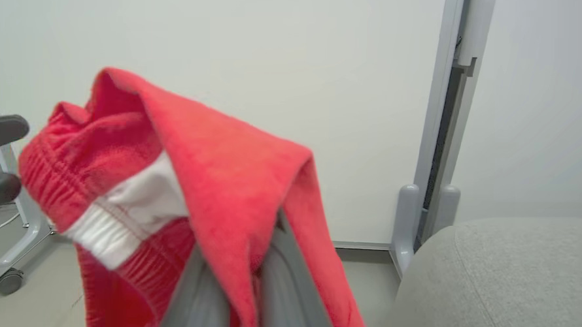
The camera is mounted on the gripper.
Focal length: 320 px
Estimate how far from the lens the spot at pixel (412, 111) is. I need it in centimeters. Number only.
65.8
Guess how far the spot at pixel (215, 91) is from the lens. I need it in centimeters. Number only.
65.2
How far off is the spot at pixel (564, 185) from whoever took this picture, in centimeters? Number only.
71.0
Could you estimate how far the spot at pixel (435, 205) is from the camera, in centimeters? Number only.
74.8
Can you tell how far the spot at pixel (361, 201) is from the camera, in centimeters? Number only.
75.1
From the camera, how far is the spot at pixel (474, 81), in centimeters? Number only.
62.7
What's the range from the camera to the spot at pixel (297, 115), in centimeters? Number only.
66.8
